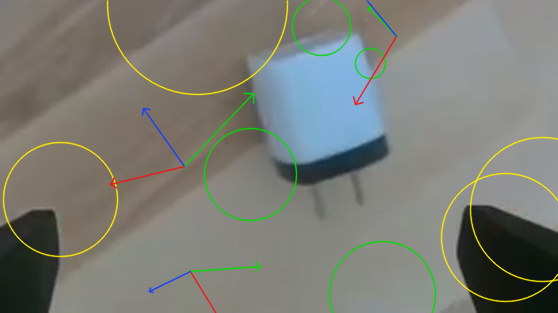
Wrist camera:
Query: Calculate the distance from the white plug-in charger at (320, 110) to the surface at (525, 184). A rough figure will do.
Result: around 4 inches
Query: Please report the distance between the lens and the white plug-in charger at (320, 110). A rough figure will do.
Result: around 6 inches
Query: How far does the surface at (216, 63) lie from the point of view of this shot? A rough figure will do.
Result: around 7 inches
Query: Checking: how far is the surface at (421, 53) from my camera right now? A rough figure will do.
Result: around 8 inches
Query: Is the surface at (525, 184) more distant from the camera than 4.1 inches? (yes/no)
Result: yes
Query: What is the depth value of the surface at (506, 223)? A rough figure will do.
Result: around 4 inches
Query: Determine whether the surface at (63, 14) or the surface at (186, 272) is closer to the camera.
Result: the surface at (63, 14)
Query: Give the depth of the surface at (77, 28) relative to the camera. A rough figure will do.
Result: around 7 inches
